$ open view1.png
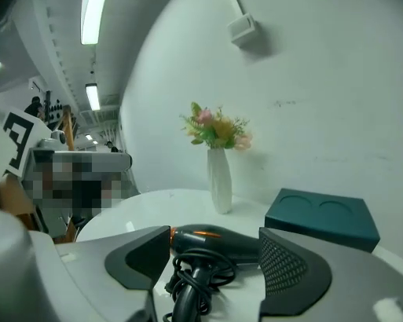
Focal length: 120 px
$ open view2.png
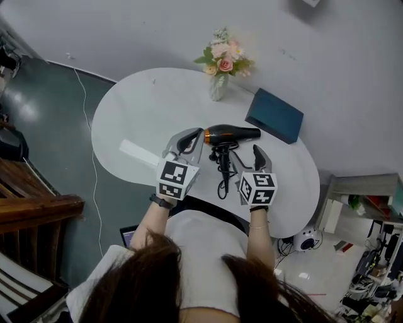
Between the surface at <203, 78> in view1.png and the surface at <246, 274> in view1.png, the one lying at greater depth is the surface at <203, 78> in view1.png.
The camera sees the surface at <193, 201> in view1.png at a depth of 0.482m.
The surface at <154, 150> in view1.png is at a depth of 1.130m.
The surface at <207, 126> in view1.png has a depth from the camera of 0.295m.
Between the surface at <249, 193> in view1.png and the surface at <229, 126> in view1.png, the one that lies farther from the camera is the surface at <249, 193> in view1.png.
